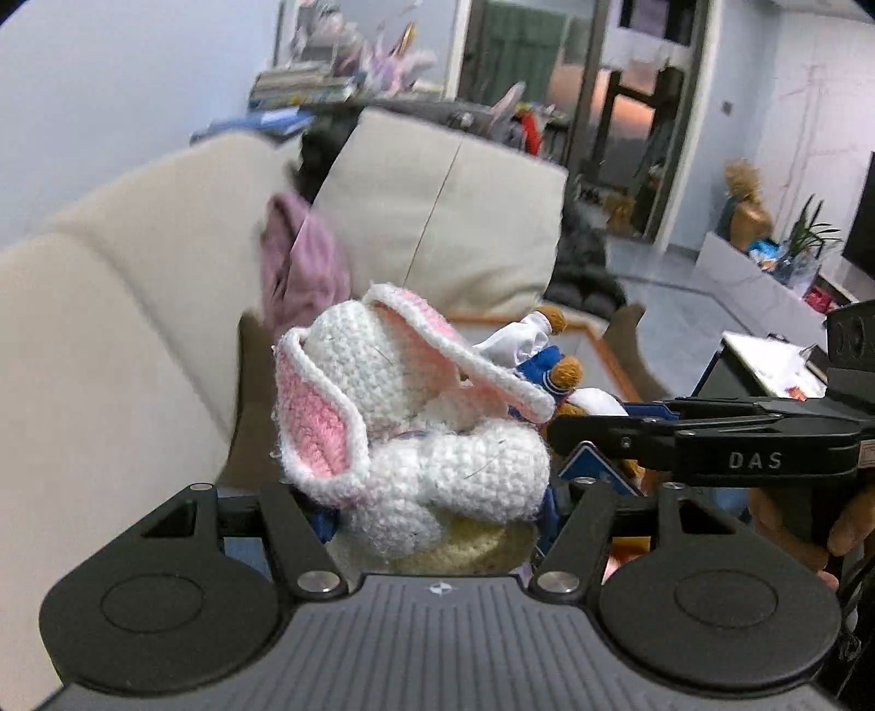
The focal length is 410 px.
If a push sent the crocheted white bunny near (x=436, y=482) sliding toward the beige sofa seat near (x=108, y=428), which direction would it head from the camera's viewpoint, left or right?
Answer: left
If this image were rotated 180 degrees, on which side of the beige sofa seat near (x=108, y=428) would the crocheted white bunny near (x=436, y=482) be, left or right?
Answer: left
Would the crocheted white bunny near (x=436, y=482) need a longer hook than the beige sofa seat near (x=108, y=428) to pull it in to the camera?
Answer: no
